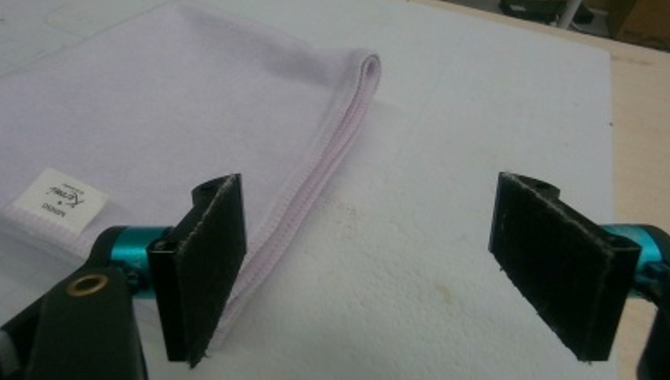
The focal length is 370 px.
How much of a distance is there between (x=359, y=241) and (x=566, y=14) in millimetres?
1890

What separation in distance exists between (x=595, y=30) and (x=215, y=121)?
2218mm

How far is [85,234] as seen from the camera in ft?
0.59

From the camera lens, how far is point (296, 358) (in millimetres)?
147

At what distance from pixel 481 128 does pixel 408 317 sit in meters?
0.15

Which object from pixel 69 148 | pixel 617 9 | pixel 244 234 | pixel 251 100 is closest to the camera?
pixel 244 234

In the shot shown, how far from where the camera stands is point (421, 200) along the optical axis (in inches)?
8.12

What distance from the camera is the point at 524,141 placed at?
244 millimetres

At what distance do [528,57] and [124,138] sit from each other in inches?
12.69

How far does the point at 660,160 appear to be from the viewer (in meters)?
0.24

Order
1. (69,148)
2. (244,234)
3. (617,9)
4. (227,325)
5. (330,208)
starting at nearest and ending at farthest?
(244,234) → (227,325) → (330,208) → (69,148) → (617,9)

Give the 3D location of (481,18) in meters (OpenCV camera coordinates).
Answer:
(0.152, -0.178, 0.383)

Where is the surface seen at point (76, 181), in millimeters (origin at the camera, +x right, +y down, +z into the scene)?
(-142, -5, 201)

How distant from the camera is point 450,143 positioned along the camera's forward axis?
239 mm

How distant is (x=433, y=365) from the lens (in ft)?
0.49

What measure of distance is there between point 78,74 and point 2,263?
6.25 inches

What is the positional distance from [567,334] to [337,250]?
11.4 cm

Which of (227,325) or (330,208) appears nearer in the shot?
(227,325)

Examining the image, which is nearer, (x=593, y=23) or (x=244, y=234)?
(x=244, y=234)

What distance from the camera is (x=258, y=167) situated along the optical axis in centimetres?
21.6

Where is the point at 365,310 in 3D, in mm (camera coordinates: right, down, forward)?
(13, 52, 162)

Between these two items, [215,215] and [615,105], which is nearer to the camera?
[215,215]

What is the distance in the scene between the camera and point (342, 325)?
157 mm
